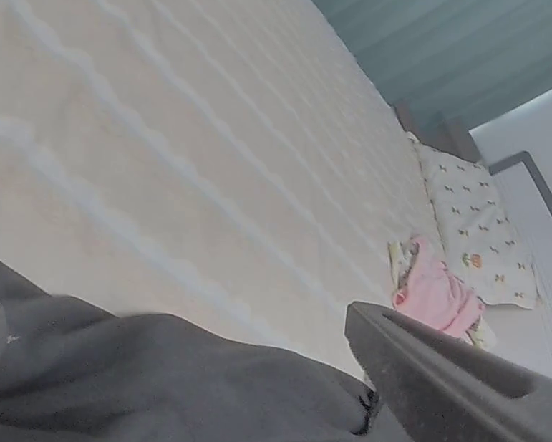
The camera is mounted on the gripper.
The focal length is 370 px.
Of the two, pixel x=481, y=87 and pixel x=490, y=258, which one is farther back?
pixel x=481, y=87
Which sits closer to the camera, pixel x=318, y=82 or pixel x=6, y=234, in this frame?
pixel x=6, y=234
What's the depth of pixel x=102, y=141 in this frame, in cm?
21 cm
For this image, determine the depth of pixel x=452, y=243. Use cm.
122 cm
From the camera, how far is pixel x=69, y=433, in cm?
14 cm
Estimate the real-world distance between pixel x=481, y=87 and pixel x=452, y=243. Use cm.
97 cm
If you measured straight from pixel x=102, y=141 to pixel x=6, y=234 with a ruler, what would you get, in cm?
9 cm
